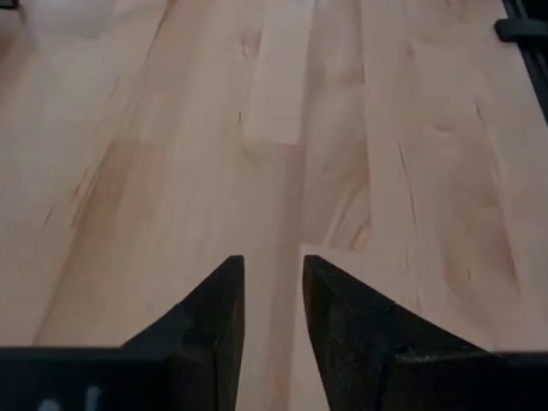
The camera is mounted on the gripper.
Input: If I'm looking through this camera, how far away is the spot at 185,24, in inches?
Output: ~13.5 in.
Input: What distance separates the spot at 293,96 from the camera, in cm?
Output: ~31.2 cm.
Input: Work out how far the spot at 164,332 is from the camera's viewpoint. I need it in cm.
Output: ~6.2 cm.
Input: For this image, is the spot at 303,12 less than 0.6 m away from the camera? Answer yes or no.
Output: Yes.
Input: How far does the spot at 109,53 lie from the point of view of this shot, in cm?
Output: ~31.3 cm.
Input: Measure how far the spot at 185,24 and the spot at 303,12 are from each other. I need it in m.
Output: ~0.114 m.
